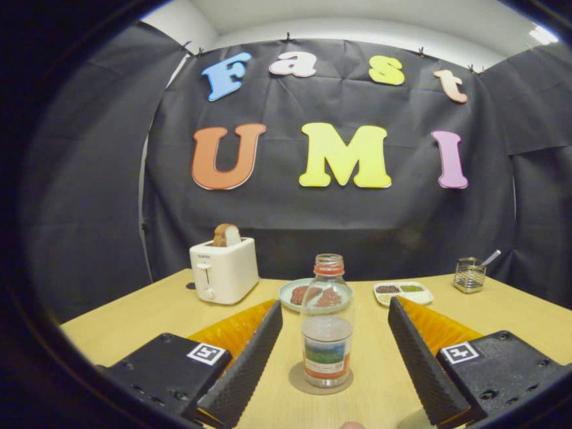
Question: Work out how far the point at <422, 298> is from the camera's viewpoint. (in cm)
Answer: 41.6 cm

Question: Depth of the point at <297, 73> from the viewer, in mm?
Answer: 790 mm

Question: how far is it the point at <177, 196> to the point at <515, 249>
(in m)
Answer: 1.587 m

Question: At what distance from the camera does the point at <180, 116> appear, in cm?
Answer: 82.9 cm

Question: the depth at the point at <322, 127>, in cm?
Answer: 76.1 cm

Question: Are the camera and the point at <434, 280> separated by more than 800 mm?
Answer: No

